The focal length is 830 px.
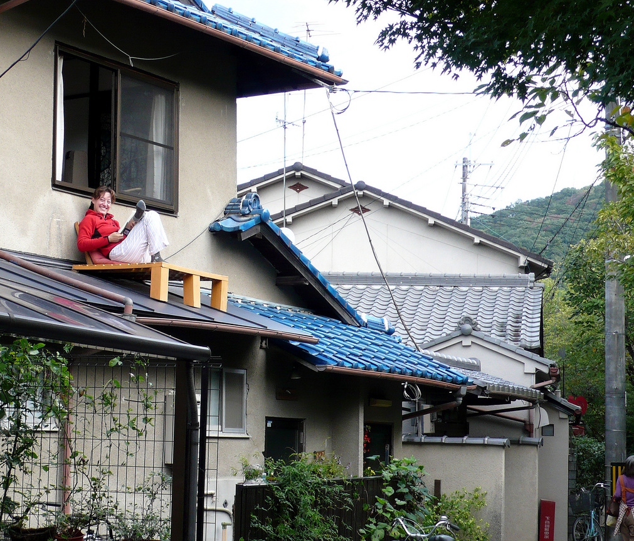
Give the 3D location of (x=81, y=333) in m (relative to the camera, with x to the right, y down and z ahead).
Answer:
(-1.47, 0.39, 5.16)

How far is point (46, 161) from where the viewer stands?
343 inches

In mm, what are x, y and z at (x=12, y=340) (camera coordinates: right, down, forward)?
(-2766, 636, 7479)

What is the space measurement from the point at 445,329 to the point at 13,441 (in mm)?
15273

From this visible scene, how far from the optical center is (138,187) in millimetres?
9818

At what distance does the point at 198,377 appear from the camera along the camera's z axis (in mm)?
9647

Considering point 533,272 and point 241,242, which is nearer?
point 241,242

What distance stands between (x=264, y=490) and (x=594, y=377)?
103 ft

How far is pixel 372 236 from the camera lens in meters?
25.9

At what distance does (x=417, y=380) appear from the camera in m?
10.9

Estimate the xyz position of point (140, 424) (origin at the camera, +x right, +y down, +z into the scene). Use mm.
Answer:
(-1757, 1535, 8203)

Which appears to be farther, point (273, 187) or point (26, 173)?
point (273, 187)

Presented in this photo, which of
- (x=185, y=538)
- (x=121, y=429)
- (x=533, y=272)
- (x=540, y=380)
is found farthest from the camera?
(x=533, y=272)

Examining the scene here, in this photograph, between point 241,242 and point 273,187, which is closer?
point 241,242

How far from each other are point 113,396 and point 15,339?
974 millimetres

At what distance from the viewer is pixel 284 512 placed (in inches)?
302

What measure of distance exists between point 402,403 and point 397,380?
16.5 feet

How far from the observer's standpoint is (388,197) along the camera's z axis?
25.6 m

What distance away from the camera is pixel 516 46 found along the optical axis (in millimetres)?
5843

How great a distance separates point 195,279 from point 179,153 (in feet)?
7.68

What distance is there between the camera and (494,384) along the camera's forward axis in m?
13.9

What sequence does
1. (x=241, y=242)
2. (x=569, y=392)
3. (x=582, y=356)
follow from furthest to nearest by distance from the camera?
(x=569, y=392)
(x=582, y=356)
(x=241, y=242)

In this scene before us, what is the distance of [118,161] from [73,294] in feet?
9.12
